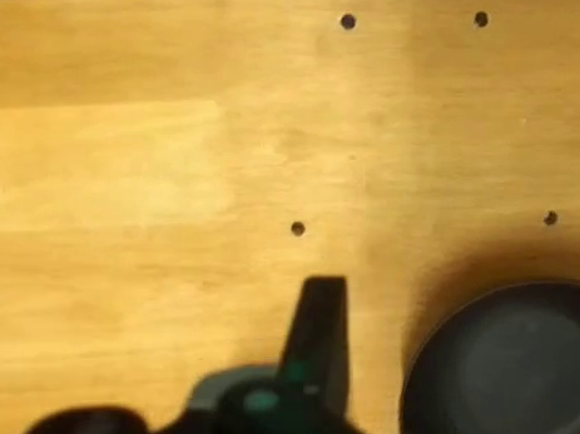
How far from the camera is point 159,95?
0.579m

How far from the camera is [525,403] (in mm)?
580

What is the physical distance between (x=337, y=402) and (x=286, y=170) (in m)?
0.438

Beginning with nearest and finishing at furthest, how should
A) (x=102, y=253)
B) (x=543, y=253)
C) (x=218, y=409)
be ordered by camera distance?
(x=218, y=409), (x=543, y=253), (x=102, y=253)

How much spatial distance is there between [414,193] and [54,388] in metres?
0.267

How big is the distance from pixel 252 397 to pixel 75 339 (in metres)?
0.522

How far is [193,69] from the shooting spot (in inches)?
22.54

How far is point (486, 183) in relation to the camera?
562 mm

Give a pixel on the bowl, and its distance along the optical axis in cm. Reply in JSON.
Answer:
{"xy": [535, 379], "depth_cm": 57.6}

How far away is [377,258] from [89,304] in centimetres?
18.6

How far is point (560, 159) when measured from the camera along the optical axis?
0.553m

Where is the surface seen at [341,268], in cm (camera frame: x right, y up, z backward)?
(3.3, -3.3, -58.5)

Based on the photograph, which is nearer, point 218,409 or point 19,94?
point 218,409

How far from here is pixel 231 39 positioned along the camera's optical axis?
566mm

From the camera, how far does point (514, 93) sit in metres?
0.549

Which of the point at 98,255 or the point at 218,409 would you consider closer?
the point at 218,409

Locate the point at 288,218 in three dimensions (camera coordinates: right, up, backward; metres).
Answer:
(0.000, -0.001, -0.583)

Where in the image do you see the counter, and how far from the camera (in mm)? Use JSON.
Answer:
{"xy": [98, 173], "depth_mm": 593}

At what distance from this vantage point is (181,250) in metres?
0.596
